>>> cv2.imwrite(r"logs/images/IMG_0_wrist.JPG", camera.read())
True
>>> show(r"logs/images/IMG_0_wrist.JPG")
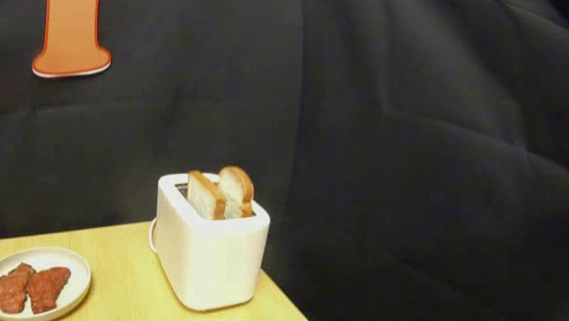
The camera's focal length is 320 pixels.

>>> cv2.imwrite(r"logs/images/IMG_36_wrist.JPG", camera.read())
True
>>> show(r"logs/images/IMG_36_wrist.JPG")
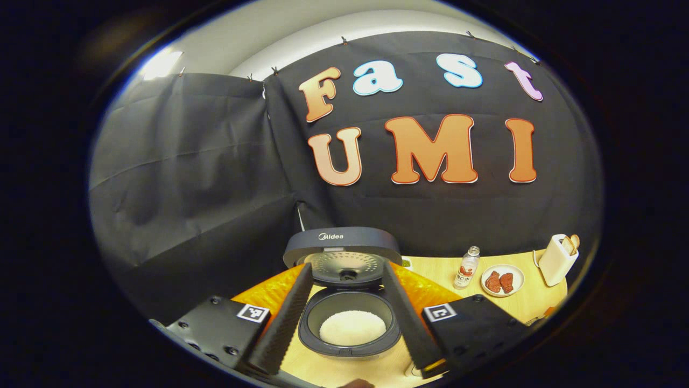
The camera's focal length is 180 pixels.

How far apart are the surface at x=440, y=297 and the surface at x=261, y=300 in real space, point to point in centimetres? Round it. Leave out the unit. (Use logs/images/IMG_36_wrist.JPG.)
11
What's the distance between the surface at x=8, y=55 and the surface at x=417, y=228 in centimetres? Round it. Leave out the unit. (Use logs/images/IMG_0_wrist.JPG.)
92
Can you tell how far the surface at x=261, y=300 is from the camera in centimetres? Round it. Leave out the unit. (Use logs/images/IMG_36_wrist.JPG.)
8
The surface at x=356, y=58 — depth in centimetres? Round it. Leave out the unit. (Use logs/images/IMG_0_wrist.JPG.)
69
